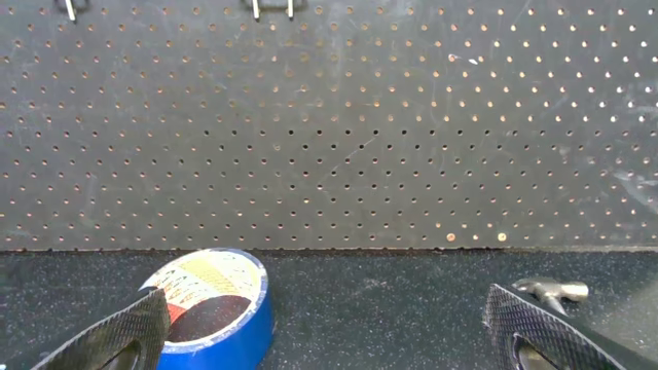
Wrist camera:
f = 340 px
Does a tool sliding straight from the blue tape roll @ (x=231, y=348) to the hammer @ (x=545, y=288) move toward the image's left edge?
No
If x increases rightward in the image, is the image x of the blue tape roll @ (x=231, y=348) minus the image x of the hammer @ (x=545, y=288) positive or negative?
Negative
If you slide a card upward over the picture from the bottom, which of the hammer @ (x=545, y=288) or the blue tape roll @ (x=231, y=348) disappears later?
The hammer
